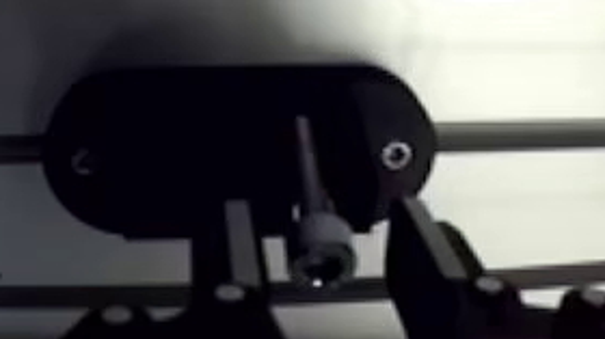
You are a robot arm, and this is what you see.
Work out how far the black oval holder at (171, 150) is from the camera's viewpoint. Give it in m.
Approximately 0.210 m.
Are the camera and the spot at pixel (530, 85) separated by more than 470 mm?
No.
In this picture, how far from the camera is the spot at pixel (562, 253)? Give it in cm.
Approximately 25.5 cm.
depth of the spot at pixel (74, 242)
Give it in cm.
Approximately 23.1 cm.
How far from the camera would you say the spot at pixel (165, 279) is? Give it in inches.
Approximately 9.5 in.
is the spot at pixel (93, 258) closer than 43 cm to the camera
Yes.
